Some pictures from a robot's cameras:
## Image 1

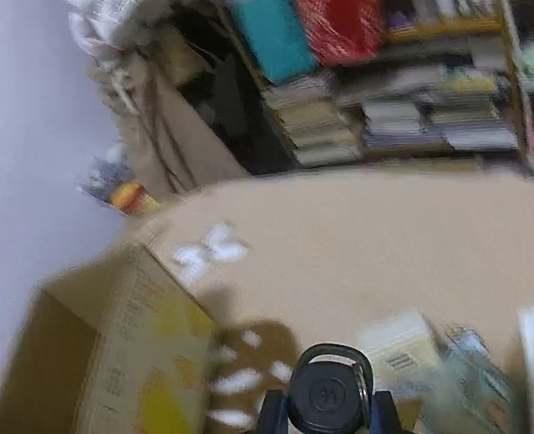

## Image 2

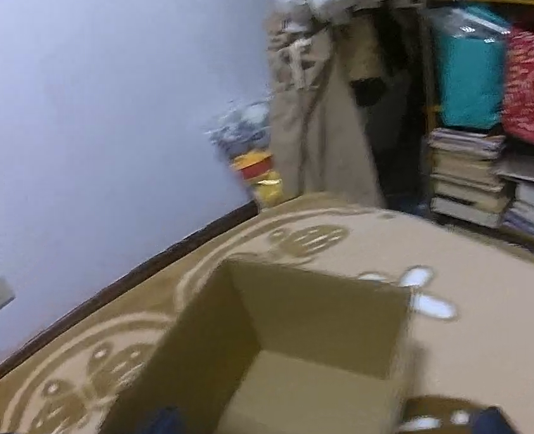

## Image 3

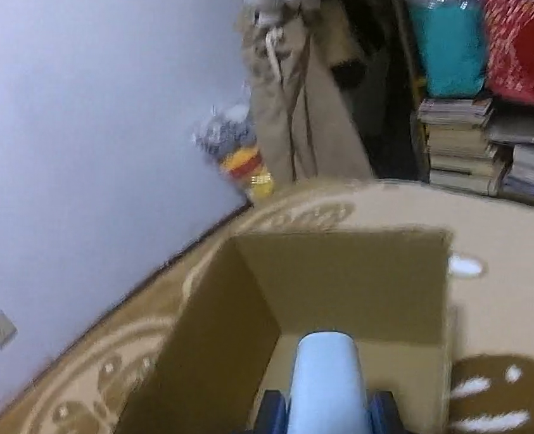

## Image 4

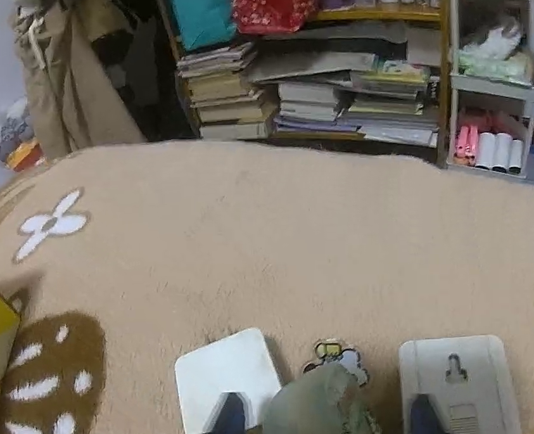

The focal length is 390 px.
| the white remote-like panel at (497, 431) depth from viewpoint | 11.3cm |
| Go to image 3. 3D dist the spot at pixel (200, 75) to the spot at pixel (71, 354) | 100.0cm |
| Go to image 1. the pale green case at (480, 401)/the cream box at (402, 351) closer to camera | the pale green case |
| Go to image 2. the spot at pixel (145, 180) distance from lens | 120.1cm |
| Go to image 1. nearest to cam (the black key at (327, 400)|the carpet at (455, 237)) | the black key |
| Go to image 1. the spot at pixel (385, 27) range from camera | 81.8cm |
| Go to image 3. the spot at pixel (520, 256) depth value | 30.4cm |
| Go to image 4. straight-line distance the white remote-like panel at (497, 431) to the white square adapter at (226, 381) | 11.4cm |
